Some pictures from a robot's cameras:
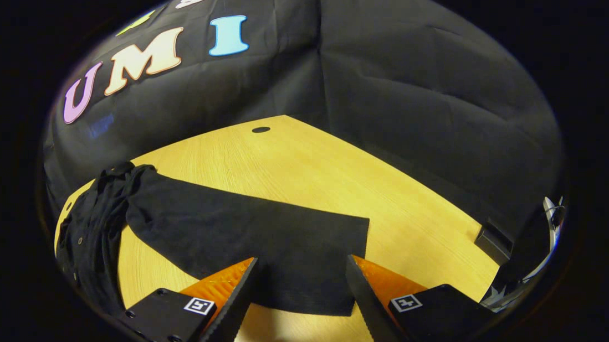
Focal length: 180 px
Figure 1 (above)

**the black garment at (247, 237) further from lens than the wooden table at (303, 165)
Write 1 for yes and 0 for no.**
0

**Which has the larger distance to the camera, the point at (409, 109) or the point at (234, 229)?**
Of the two, the point at (409, 109) and the point at (234, 229), the farther is the point at (409, 109).

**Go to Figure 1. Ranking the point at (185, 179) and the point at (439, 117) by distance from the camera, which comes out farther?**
Depth comparison of the point at (185, 179) and the point at (439, 117): the farther is the point at (439, 117).

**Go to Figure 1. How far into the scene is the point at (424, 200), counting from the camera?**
The camera depth at the point at (424, 200) is 21.8 centimeters.

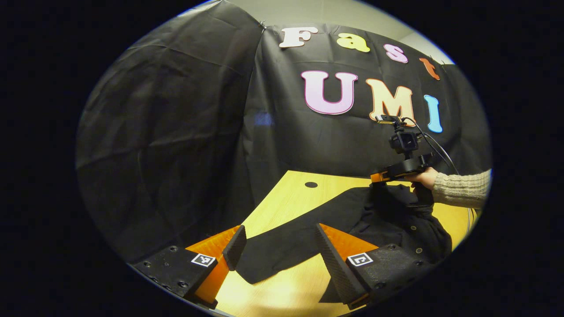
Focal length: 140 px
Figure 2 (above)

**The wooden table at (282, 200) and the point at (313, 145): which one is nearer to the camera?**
The nearer to the camera, of the wooden table at (282, 200) and the point at (313, 145), is the wooden table at (282, 200).

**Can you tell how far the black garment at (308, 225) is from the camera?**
Judging by eye, the black garment at (308, 225) is 29.6 centimeters from the camera.

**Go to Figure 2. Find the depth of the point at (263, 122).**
The point at (263, 122) lies at roughly 80.5 centimeters from the camera.

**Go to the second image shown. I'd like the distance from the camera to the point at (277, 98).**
The point at (277, 98) has a depth from the camera of 75.1 centimeters.

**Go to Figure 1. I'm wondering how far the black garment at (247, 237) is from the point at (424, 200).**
A string stretched from the point at (424, 200) to the black garment at (247, 237) would measure 23.7 centimeters.

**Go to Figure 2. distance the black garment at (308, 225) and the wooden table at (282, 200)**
A string stretched from the black garment at (308, 225) to the wooden table at (282, 200) would measure 13.4 centimeters.

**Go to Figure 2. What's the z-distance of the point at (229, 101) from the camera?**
Judging by eye, the point at (229, 101) is 59.4 centimeters from the camera.

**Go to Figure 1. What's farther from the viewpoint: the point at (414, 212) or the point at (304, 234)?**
Of the pair the point at (414, 212) and the point at (304, 234), the one farther out is the point at (414, 212).

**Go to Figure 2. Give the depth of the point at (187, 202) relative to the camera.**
The point at (187, 202) appears at a camera distance of 41.4 centimeters.

